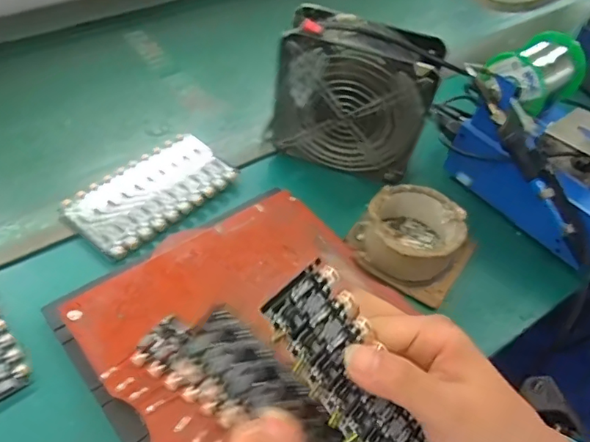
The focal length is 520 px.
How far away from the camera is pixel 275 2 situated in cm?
83.1

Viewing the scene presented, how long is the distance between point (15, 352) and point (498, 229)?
470mm

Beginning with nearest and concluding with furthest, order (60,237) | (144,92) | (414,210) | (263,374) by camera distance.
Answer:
(263,374) < (60,237) < (414,210) < (144,92)

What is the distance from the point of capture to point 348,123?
52.9cm

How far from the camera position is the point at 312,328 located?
248mm

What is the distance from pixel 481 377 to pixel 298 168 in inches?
13.99

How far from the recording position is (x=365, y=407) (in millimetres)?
255

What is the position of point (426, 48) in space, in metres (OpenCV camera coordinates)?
(0.122, -0.160, 0.496)

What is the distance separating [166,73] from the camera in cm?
68.5

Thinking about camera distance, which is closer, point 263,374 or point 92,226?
point 263,374

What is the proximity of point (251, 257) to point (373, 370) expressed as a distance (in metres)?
0.220

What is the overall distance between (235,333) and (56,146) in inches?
16.16

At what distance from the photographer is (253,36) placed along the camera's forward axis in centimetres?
78.1

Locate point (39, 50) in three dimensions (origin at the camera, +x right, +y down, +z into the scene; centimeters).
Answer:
(-34.2, -22.8, 70.2)

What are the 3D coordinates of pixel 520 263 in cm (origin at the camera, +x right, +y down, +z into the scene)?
(22.8, 4.4, 53.0)

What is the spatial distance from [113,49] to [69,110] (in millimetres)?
144

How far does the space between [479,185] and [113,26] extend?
55.1 centimetres

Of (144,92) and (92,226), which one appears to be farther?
(144,92)

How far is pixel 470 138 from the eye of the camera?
54.8 cm

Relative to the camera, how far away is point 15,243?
1.528ft

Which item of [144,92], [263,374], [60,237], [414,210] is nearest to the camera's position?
[263,374]

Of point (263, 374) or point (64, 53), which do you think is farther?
point (64, 53)

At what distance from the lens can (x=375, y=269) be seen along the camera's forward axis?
1.624 ft
